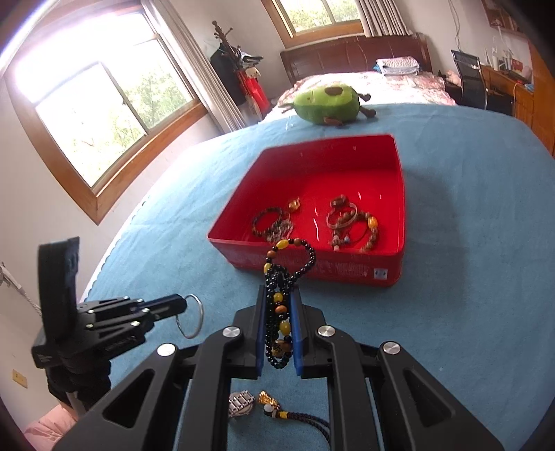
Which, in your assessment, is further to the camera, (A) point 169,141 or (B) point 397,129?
(A) point 169,141

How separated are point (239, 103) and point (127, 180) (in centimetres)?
148.7

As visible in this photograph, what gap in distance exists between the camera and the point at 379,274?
0.202 meters

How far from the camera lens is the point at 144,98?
1.284 metres

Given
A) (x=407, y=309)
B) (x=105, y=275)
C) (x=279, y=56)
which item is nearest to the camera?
(x=407, y=309)

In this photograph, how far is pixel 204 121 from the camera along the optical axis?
1.780m

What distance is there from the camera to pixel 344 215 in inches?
11.60

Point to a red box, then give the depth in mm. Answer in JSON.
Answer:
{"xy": [338, 270], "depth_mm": 223}

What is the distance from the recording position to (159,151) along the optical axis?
1435mm

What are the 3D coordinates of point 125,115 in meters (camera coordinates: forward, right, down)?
(1.171, -1.214, -0.971)

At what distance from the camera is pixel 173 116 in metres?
1.564

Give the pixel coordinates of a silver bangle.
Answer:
(194, 315)

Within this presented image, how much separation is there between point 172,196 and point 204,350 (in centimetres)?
67.0

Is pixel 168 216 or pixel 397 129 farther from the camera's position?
pixel 168 216

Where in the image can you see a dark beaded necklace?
(277, 312)

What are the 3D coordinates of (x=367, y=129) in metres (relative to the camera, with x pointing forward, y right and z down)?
(0.433, 0.217, -0.256)

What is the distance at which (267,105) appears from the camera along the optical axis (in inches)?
83.70

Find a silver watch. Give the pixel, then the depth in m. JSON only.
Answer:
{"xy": [241, 404], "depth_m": 0.179}

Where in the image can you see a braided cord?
[277,409]

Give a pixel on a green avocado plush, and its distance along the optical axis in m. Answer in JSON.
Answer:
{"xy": [326, 102], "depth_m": 0.458}

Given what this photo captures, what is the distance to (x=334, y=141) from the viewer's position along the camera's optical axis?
1.102ft

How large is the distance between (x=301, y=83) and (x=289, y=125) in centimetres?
196.9

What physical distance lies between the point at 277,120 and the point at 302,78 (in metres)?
2.187
